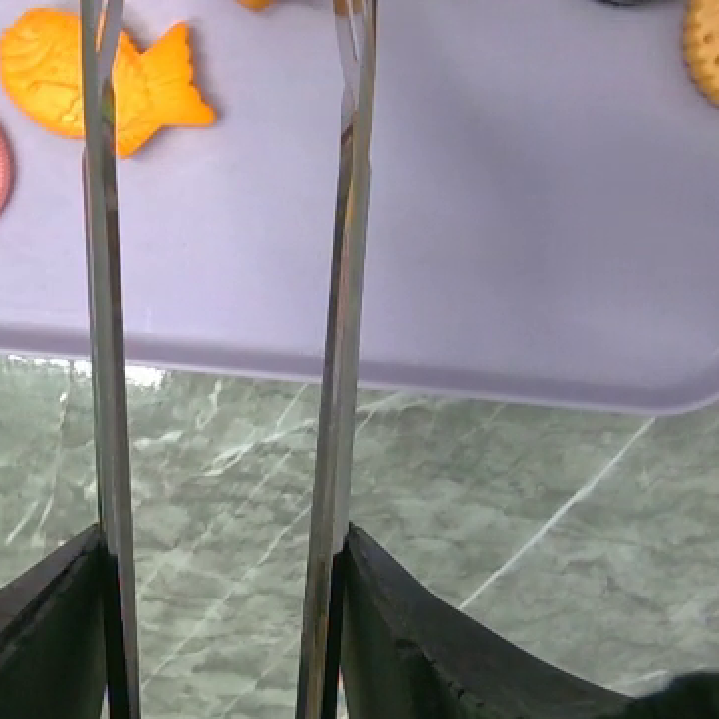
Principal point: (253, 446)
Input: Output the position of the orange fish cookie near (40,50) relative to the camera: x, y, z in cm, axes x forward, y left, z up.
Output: (22.2, 6.0, 11.3)
